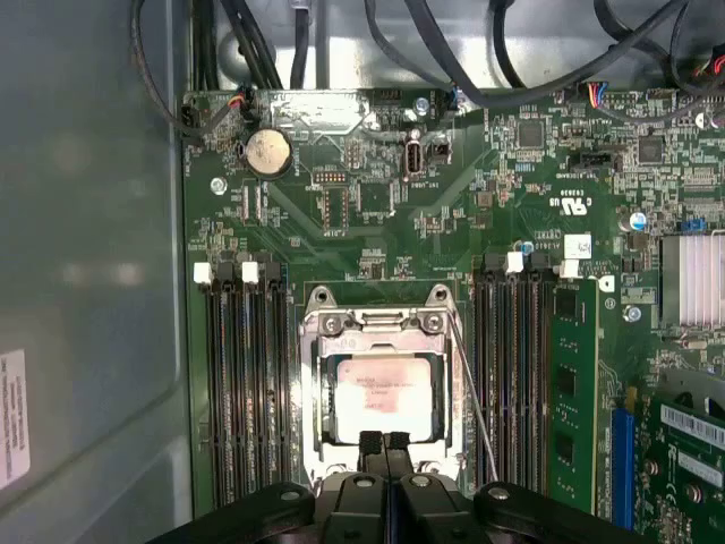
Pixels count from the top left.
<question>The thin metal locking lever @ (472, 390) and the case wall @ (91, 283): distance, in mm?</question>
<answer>161</answer>
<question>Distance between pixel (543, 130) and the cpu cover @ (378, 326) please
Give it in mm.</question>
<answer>120</answer>
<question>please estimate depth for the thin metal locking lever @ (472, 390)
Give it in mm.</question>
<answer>208</answer>
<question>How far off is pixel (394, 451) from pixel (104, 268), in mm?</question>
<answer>111</answer>
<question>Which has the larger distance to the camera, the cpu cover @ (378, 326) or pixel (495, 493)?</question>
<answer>cpu cover @ (378, 326)</answer>
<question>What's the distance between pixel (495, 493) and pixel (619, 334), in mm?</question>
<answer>142</answer>
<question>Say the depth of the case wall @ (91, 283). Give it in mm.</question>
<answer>136</answer>
